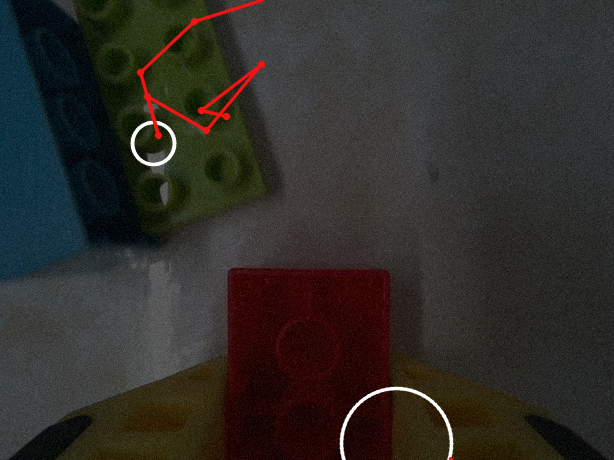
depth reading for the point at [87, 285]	3.9 inches
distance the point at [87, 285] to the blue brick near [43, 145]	1.7 inches
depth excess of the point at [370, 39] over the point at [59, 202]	1.2 inches
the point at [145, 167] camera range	3.6 inches
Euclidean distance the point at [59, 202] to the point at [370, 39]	3.3 inches
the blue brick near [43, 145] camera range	2.8 inches
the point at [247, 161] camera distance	3.5 inches
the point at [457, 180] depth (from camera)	3.8 inches
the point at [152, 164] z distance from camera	3.6 inches
